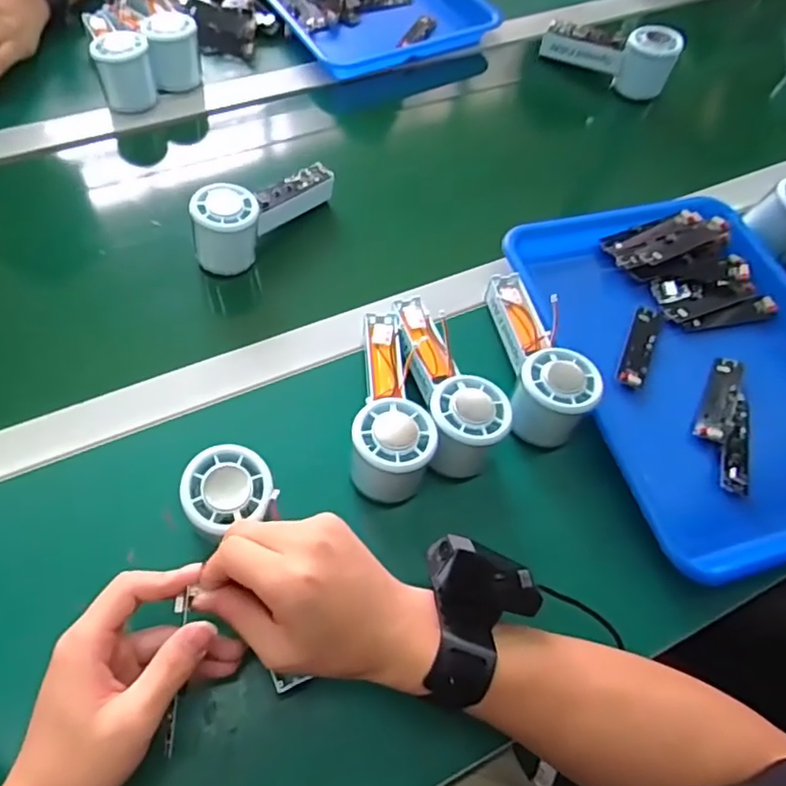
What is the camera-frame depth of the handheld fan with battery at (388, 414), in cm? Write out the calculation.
Edges: (391, 314), (391, 505)
Actual size parallel to the image plane ~ 14.4 cm
Apparent size = 505 - 314 = 191 px
Focal length ~ 600 px
Distance from the camera = focal length * actual size / apparent size = 600 * 14.4 / 191 = 45.2 cm
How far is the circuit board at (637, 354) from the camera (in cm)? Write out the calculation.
Edges: (651, 309), (627, 389)
Actual size parallel to the image plane ~ 7.2 cm
Apparent size = sqrt((651 - 627)**2 + (389 - 309)**2) = 84 px
Distance from the camera = focal length * actual size / apparent size = 600 * 7.2 / 84 = 51.4 cm
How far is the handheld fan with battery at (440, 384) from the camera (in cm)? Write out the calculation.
Edges: (419, 297), (463, 479)
Actual size parallel to the image plane ~ 14.5 cm
Apparent size = sqrt((463 - 419)**2 + (479 - 297)**2) = 187 px
Distance from the camera = focal length * actual size / apparent size = 600 * 14.5 / 187 = 46.5 cm
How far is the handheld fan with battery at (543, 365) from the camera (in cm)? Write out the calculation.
Edges: (516, 273), (553, 449)
Actual size parallel to the image plane ~ 14.3 cm
Apparent size = sqrt((553 - 516)**2 + (449 - 273)**2) = 180 px
Distance from the camera = focal length * actual size / apparent size = 600 * 14.3 / 180 = 47.7 cm
